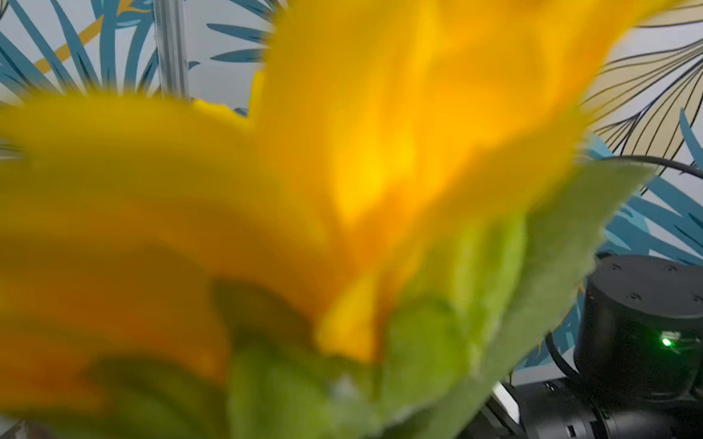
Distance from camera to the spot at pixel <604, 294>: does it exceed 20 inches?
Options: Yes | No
No
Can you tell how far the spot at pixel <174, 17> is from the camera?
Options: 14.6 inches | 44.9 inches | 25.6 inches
25.6 inches
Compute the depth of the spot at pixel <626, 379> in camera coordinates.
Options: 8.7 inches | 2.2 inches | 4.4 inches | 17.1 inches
8.7 inches
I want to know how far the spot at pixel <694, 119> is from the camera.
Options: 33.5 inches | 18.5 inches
18.5 inches
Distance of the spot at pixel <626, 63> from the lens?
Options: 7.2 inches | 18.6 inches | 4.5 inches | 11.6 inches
18.6 inches
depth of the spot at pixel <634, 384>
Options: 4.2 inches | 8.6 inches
8.6 inches
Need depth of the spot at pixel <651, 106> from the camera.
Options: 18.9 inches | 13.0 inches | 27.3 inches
18.9 inches
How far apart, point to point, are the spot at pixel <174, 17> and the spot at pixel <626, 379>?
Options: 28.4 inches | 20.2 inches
28.4 inches
